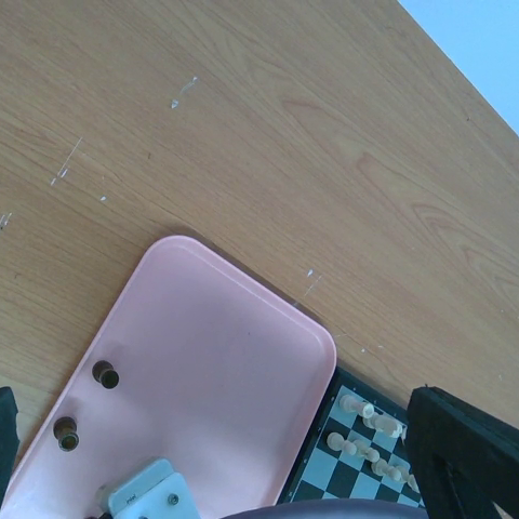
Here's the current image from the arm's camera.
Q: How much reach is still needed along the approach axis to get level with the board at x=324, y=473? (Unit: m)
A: I'd say 0.209 metres.
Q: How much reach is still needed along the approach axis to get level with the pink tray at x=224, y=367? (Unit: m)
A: I'd say 0.232 metres.
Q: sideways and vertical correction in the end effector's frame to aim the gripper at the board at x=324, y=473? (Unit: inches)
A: The alignment correction needed for the board at x=324, y=473 in the gripper frame is 4.3 inches right and 11.1 inches down.
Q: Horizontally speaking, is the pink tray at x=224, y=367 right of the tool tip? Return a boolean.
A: True
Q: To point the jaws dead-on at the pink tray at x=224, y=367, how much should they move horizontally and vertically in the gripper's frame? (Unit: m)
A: Move the gripper 0.011 metres right and 0.173 metres down.
